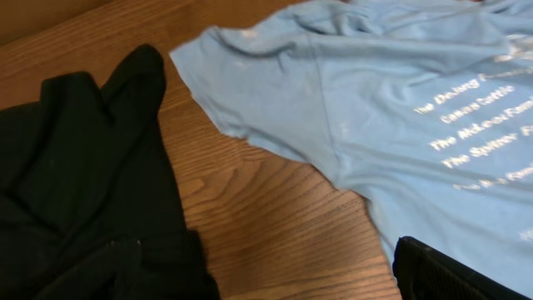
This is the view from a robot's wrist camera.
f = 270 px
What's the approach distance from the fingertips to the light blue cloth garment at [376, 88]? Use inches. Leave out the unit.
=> 8.0
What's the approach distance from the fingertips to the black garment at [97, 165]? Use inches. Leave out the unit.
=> 7.4
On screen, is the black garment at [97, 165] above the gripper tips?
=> yes
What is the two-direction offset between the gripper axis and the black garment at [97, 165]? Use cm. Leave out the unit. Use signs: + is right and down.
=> [-18.9, 7.3]
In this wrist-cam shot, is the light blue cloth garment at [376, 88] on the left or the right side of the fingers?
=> right
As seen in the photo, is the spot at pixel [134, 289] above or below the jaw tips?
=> below
